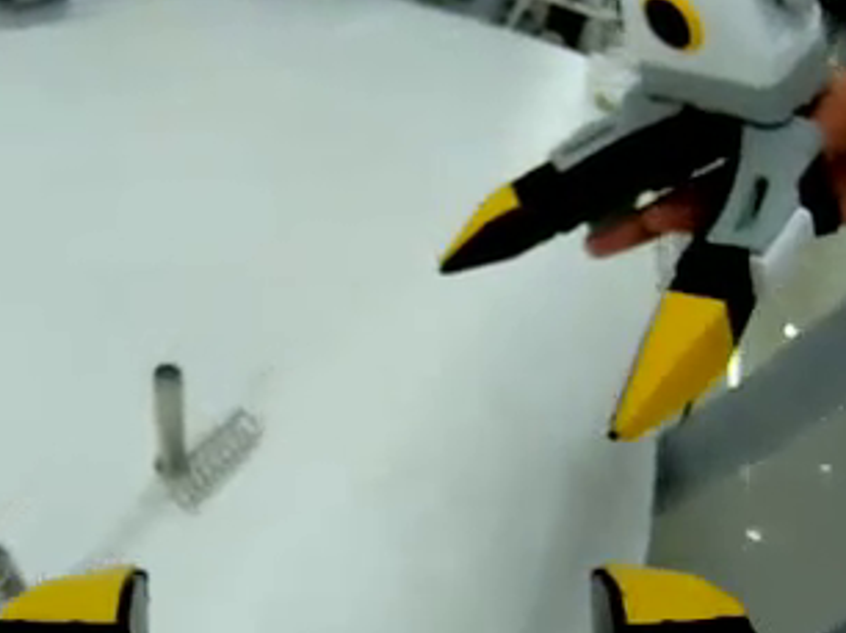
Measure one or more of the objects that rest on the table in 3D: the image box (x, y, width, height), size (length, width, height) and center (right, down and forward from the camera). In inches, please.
metal cylinder: [155, 362, 33, 116], [0.4, 0.4, 2.3], [-3.9, 1.8, 8.4] in

